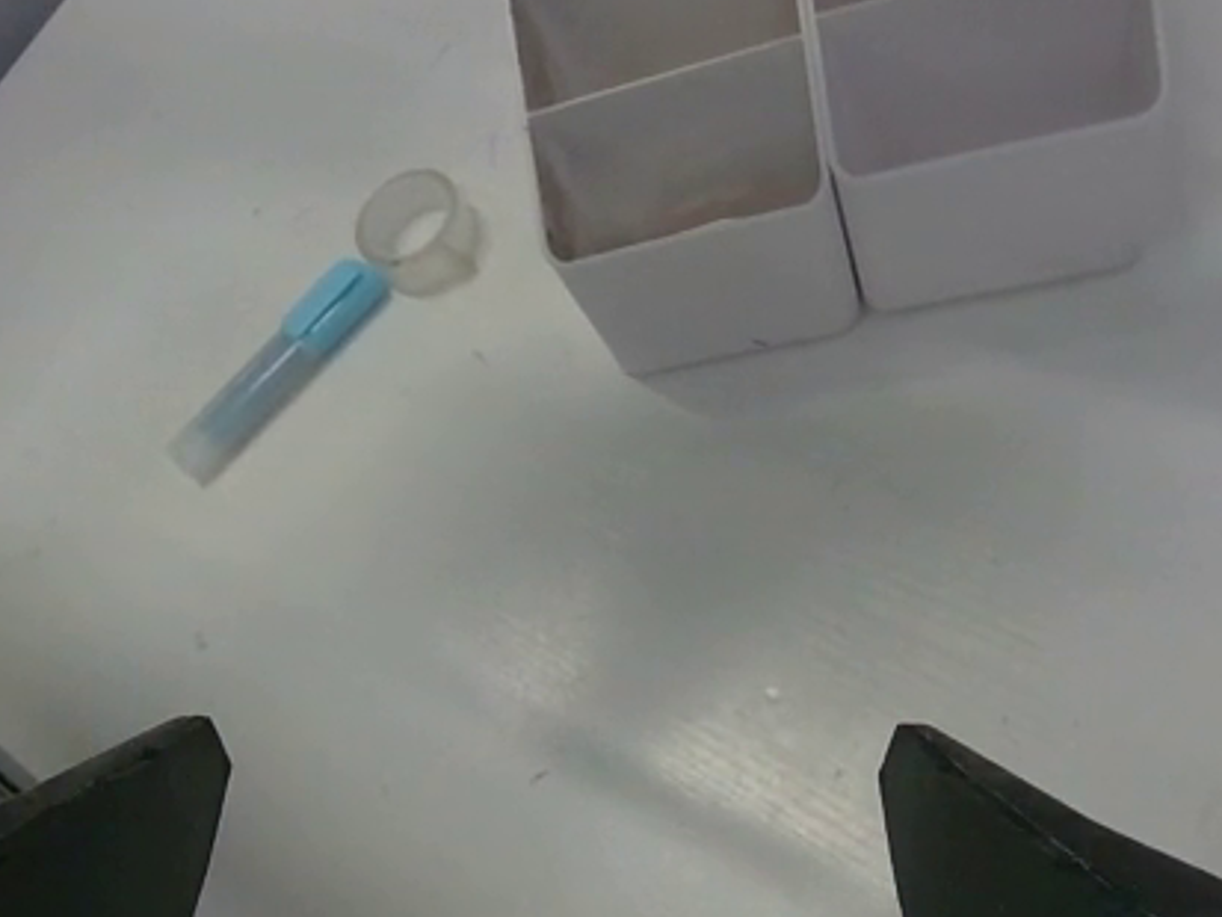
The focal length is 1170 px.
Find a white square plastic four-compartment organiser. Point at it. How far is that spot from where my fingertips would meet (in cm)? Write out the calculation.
Where the fingertips would meet: pixel (545, 750), depth ≈ 14.9 cm
White square plastic four-compartment organiser: pixel (806, 107), depth ≈ 36.8 cm
Ahead = object depth - fingertip depth = 36.8 - 14.9 = 21.9 cm
Right of the fingertips ≈ 7.4 cm
Down from the fingertips ≈ -17.6 cm
Straight-line distance = sqrt(ahead^2 + right^2 + down^2) = sqrt(21.9^2 + 7.4^2 + (-17.6)^2) = 29.1 cm
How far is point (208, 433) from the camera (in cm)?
50.5
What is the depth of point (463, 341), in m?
0.474
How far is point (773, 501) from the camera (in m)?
0.397
